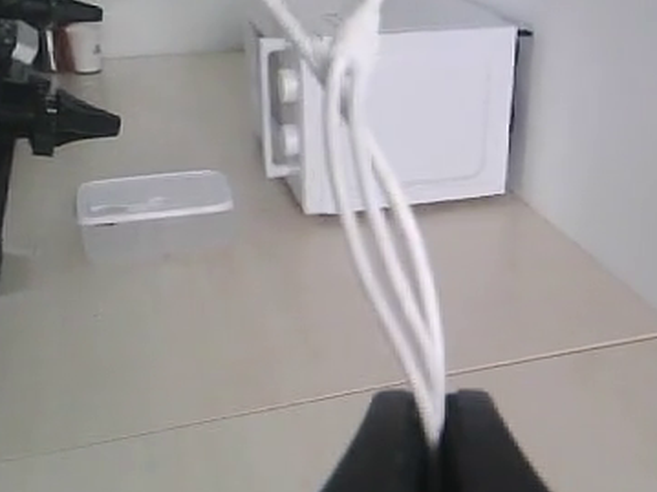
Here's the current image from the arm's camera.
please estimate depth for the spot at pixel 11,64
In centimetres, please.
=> Maybe 104.1 centimetres.
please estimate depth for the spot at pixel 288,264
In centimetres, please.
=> Maybe 108.8 centimetres.
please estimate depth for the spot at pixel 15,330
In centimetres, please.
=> Maybe 98.5 centimetres.
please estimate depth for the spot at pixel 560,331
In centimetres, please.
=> Maybe 93.2 centimetres.
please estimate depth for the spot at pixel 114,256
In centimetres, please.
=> Maybe 112.1 centimetres.
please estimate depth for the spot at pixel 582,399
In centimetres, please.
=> Maybe 82.8 centimetres.
